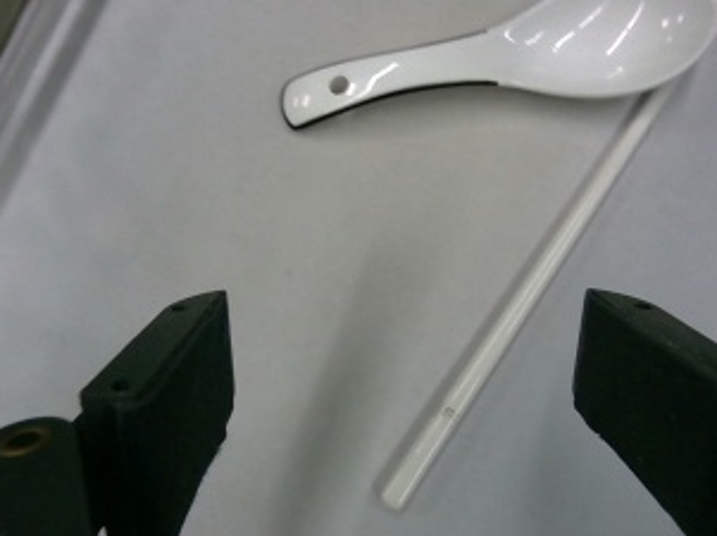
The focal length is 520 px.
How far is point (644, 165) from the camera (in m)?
0.17
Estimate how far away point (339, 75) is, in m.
0.16
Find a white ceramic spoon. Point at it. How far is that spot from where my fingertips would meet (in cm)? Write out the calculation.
Where the fingertips would meet: pixel (411, 315), depth ≈ 11.2 cm
White ceramic spoon: pixel (580, 48), depth ≈ 16.0 cm
Ahead = object depth − fingertip depth = 16.0 − 11.2 = 4.8 cm
Right of the fingertips ≈ 5.8 cm
Down from the fingertips ≈ -8.1 cm
Straight-line distance = √(ahead² + right² + down²) = √(4.8² + 5.8² + (-8.1)²) = 11.1 cm
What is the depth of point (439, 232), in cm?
16.6
